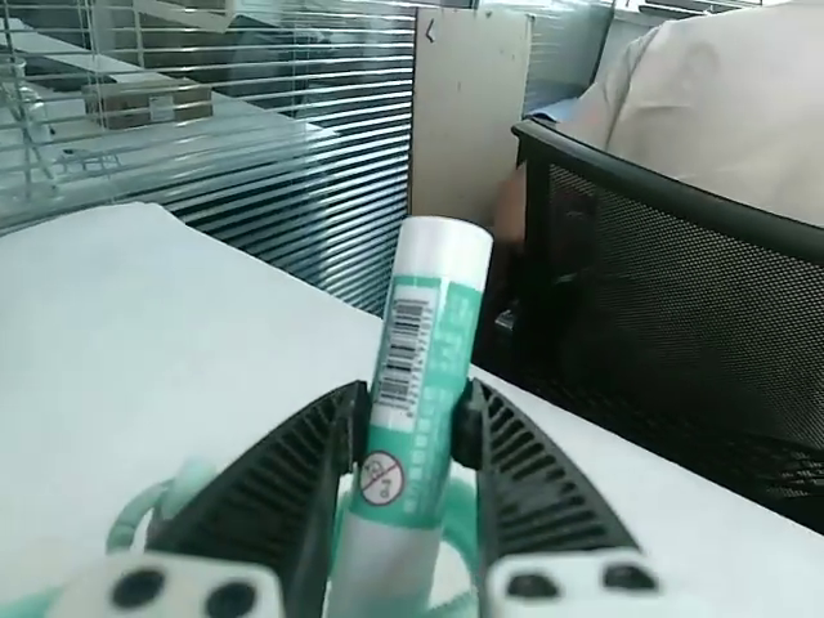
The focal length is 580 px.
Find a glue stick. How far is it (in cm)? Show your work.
Location: (393, 520)
Opposite edges: (371, 414), (451, 430)
Size in pixels = sqrt((451 - 371)^2 + (430 - 414)^2) = 82 px
Physical size: about 1.9 cm
Depth = focal length * physical size / size in pixels = 580 * 1.9 / 82 = 13.4 cm
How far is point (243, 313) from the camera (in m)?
0.492
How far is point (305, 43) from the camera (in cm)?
86.8
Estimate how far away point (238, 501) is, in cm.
9.4
